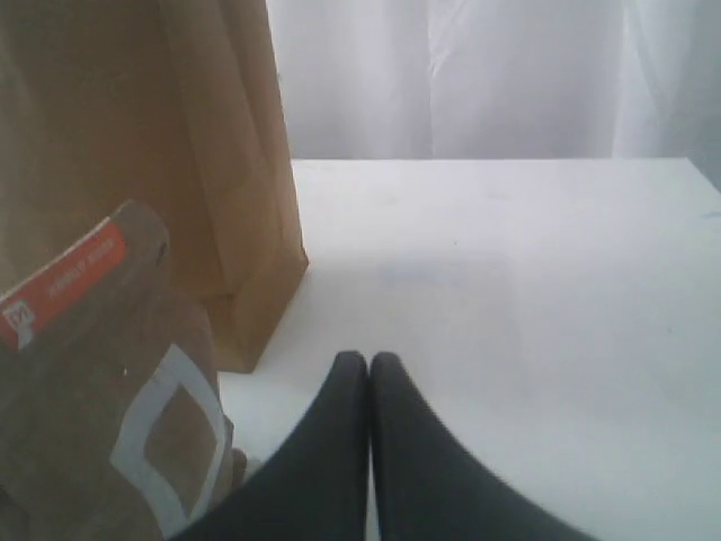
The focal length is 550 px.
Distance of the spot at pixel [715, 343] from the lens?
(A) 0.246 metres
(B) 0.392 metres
B
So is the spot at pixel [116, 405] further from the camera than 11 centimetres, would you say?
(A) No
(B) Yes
B
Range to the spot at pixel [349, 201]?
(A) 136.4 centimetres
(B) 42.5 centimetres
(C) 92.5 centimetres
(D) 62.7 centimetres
D
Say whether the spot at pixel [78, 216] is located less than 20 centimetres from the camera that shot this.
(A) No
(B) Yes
A
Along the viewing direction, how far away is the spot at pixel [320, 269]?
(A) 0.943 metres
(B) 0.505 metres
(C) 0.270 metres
B
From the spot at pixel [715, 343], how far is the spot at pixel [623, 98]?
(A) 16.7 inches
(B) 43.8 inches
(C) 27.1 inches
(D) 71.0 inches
A
